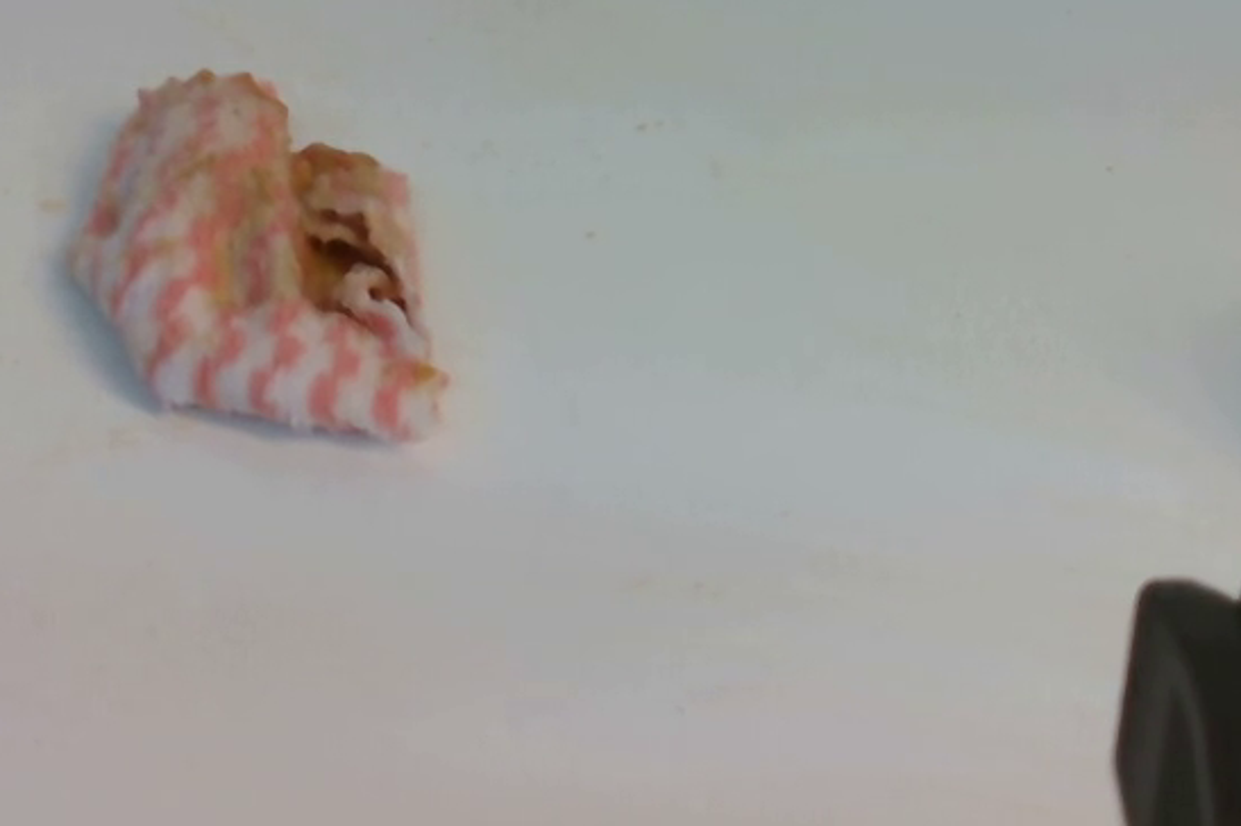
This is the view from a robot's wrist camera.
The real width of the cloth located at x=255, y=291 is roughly 9 cm.
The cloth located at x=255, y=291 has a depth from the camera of 34 cm.
